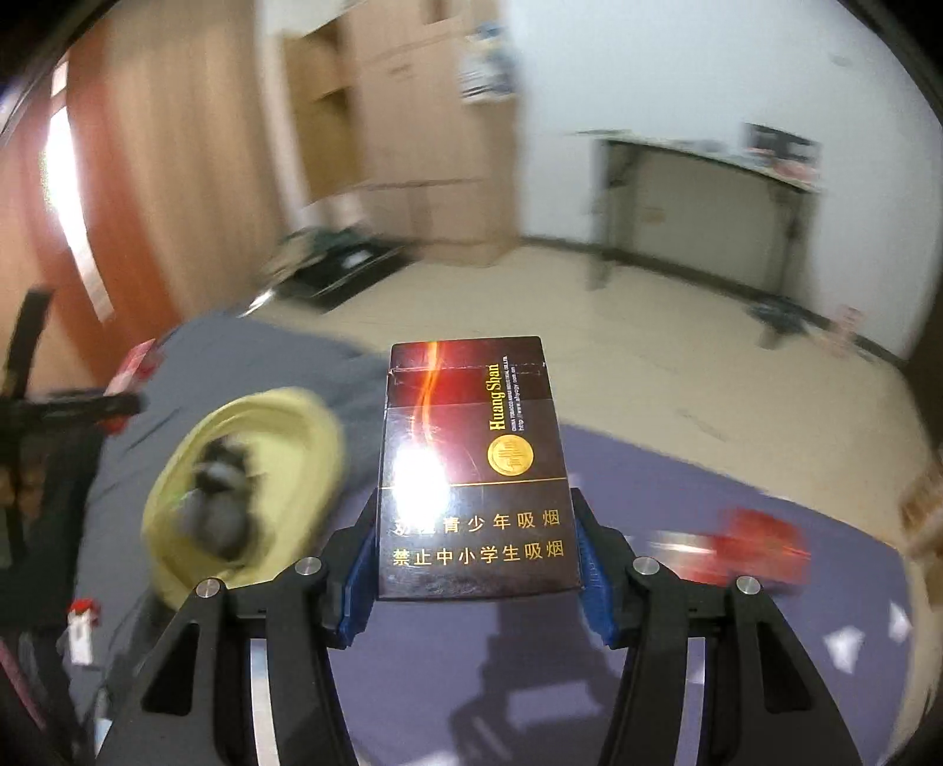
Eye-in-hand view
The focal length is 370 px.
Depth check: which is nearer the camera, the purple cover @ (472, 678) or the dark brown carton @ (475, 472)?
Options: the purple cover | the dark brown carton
the dark brown carton
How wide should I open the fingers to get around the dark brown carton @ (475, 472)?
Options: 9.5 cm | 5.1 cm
5.1 cm
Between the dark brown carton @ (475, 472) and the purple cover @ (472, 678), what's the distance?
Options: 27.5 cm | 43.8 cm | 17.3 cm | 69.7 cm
17.3 cm
